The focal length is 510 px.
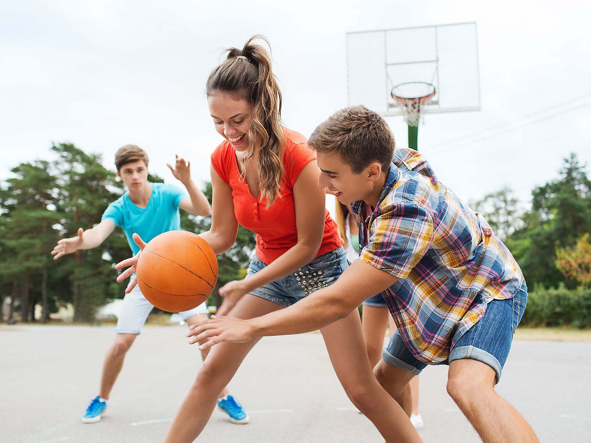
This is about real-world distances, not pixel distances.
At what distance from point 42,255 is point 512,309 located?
33.3 meters

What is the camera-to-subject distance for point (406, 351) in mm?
2547

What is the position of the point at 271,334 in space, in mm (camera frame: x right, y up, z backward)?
(-94, -449, -2031)

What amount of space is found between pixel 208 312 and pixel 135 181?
1.34 metres

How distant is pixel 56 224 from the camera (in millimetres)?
32547

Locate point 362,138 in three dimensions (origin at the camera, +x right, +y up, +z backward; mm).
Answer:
(259, 319, -1968)

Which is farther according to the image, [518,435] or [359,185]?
[359,185]

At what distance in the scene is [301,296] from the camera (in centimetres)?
272

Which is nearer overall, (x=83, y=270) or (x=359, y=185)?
(x=359, y=185)

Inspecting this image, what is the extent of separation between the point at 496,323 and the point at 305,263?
0.93 m

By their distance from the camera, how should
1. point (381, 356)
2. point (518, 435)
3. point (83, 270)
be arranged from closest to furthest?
point (518, 435) < point (381, 356) < point (83, 270)

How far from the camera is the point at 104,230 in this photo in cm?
407

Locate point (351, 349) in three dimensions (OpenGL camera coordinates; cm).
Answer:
(27, -62, -247)

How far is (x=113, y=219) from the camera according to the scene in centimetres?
426

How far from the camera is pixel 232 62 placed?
238 cm

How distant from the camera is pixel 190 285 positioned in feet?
7.69

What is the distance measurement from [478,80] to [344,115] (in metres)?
7.82

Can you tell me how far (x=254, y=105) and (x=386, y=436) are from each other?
171cm

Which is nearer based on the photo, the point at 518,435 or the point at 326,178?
the point at 518,435

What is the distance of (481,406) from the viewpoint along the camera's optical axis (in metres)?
1.77

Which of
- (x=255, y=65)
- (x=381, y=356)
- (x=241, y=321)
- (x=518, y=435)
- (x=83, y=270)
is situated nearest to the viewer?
(x=518, y=435)

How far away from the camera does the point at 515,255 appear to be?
39864 mm

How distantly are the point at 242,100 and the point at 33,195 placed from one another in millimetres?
35337
